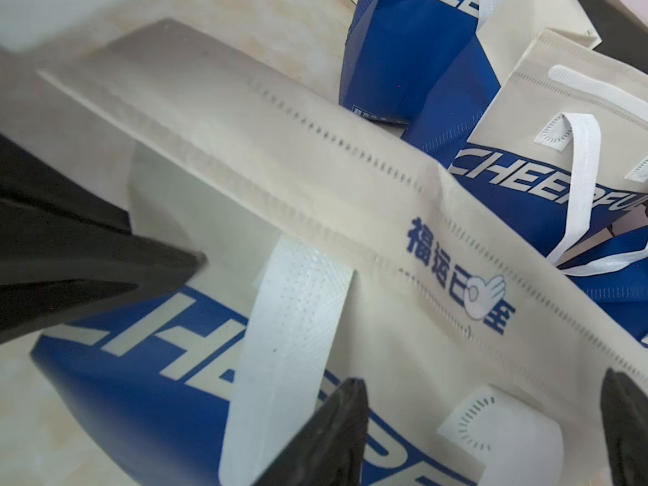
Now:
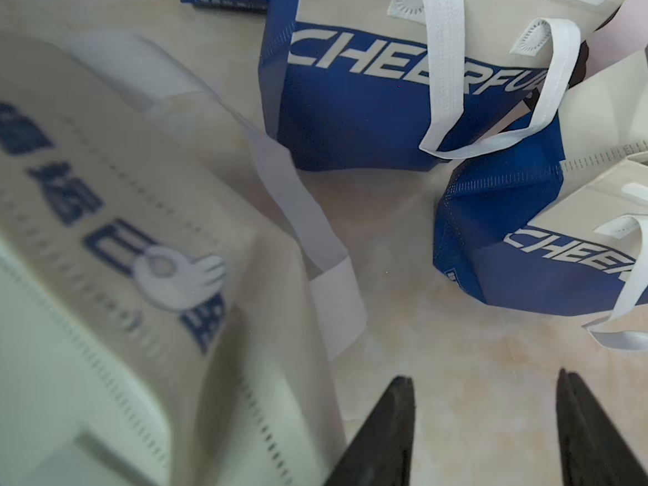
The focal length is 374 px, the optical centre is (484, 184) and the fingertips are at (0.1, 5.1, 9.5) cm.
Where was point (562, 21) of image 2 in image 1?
out of view
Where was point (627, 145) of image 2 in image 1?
out of view
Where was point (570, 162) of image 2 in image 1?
out of view
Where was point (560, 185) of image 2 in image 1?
out of view
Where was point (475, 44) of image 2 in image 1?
[597, 169]
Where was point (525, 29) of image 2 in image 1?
[641, 160]
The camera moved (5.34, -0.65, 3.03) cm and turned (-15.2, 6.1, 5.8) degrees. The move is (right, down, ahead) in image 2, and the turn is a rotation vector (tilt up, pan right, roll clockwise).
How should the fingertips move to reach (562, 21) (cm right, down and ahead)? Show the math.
Match in image 1: out of view, so can't triangulate
Estimated depth ≈ 23.4 cm
Right of the camera ≈ 4.9 cm
Down from the camera ≈ -9.5 cm
Offset = (right, down, depth) - fingertips = (4.9, -9.5, 23.4) - (0.1, 5.1, 9.5) = (4.8, -14.6, 13.9) cm
Between the fingers? no
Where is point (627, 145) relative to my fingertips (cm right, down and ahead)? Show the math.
Match in image 1: out of view, so can't triangulate
Estimated depth ≈ 23.9 cm
Right of the camera ≈ 9.2 cm
Down from the camera ≈ -2.3 cm
Offset = (right, down, depth) - fingertips = (9.2, -2.3, 23.9) - (0.1, 5.1, 9.5) = (9.1, -7.4, 14.4) cm
Between the fingers? no
